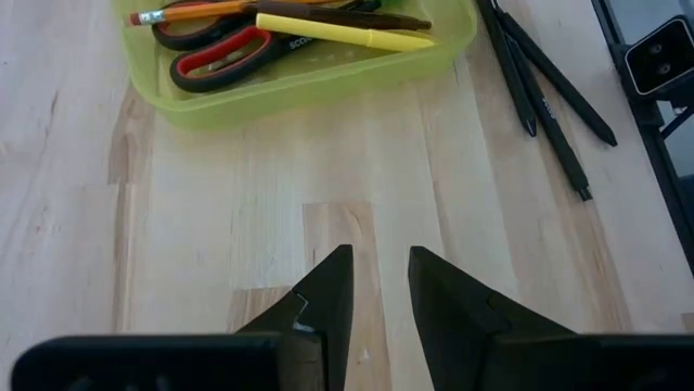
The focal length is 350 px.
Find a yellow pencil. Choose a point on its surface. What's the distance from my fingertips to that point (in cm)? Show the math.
Where the fingertips would meet: pixel (382, 260), depth ≈ 11.0 cm
Yellow pencil: pixel (347, 32), depth ≈ 23.7 cm
Ahead = object depth - fingertip depth = 23.7 - 11.0 = 12.7 cm
Right of the fingertips ≈ -1.2 cm
Down from the fingertips ≈ -13.2 cm
Distance = sqrt(ahead^2 + right^2 + down^2) = sqrt(12.7^2 + (-1.2)^2 + (-13.2)^2) = 18.4 cm
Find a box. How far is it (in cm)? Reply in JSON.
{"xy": [293, 92], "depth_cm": 23.1}
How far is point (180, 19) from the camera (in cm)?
22.3
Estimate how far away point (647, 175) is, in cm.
27.3
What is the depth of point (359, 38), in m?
0.241
